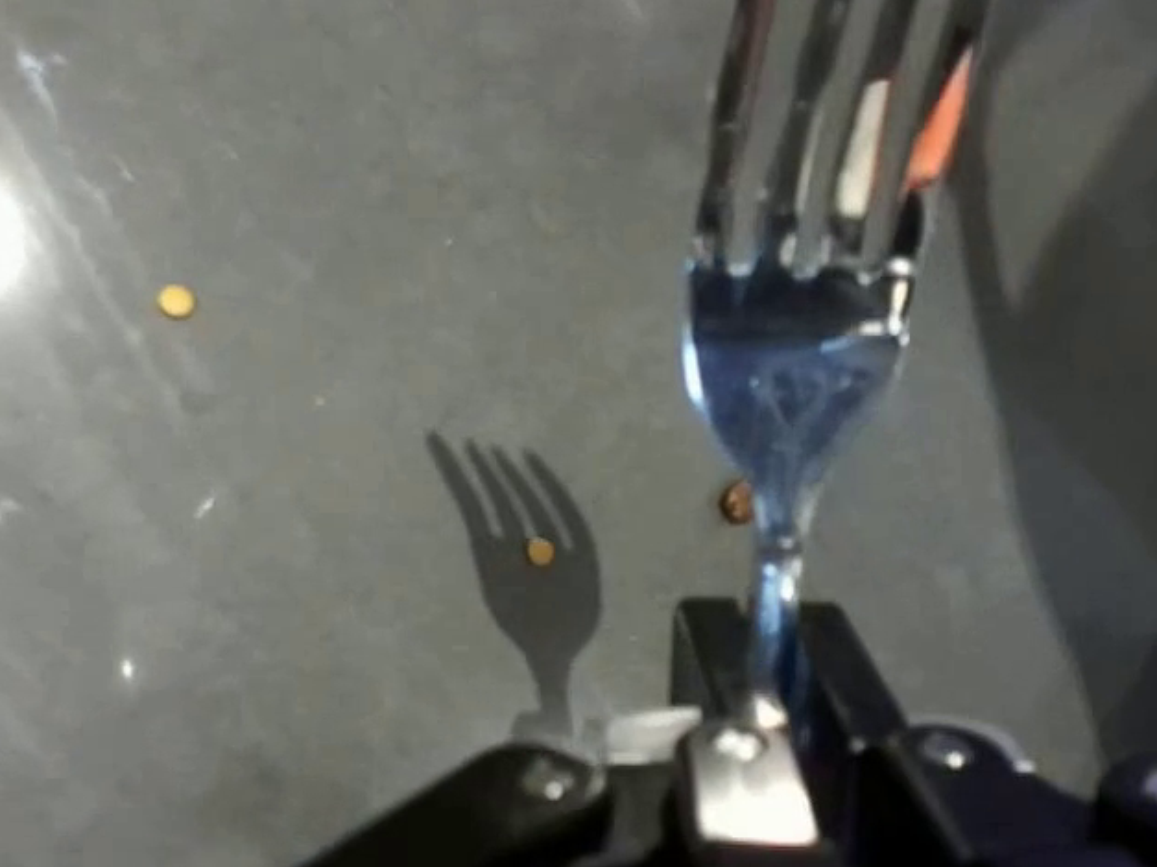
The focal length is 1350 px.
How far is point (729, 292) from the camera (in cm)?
14.9
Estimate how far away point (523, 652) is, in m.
0.249
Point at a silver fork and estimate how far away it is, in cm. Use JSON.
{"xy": [792, 338], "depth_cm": 15.0}
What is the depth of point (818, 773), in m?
0.143
